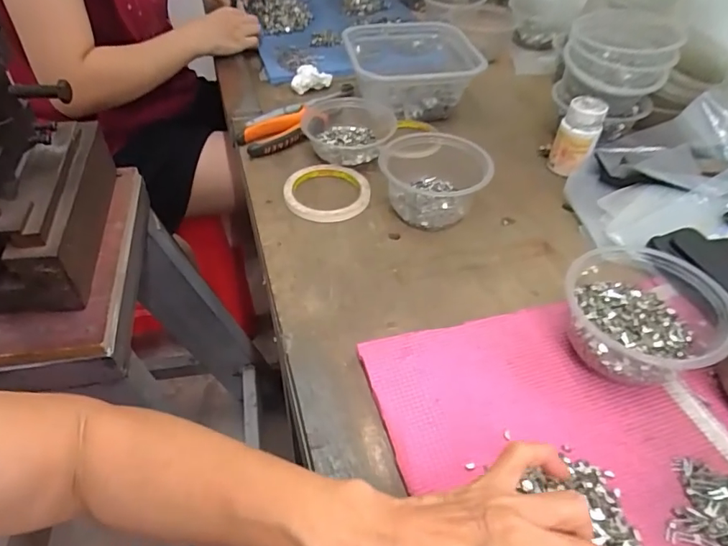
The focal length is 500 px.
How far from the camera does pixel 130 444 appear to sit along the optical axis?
29.8cm

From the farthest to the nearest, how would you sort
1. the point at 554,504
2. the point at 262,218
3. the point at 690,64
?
the point at 690,64, the point at 262,218, the point at 554,504

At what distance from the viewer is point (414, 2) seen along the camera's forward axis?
0.965 metres

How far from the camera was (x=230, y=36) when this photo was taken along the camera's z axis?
78.1 centimetres

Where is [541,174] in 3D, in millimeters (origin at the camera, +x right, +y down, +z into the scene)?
(215, -121, 624)

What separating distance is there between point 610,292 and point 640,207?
184mm

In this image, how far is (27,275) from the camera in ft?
1.457

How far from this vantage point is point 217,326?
891 millimetres

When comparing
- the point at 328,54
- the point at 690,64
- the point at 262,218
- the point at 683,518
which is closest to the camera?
the point at 683,518

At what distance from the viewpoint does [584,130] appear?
22.58 inches

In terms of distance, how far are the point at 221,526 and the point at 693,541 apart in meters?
0.290

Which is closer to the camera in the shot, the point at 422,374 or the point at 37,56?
the point at 422,374

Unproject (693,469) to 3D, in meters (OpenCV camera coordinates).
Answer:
(0.223, 0.133, 0.354)

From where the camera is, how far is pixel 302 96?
739mm

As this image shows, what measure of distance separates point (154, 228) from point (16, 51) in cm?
28.8

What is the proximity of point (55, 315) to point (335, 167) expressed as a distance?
34.1 cm

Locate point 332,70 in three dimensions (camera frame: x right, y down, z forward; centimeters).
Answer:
(-4.9, -30.9, 76.2)

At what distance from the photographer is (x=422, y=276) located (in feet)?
1.624

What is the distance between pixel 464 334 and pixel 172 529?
0.265m

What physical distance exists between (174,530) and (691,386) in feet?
1.277

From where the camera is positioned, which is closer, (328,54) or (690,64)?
(690,64)

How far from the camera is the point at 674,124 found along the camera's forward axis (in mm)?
608

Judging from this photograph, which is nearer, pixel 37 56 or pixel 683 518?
pixel 683 518
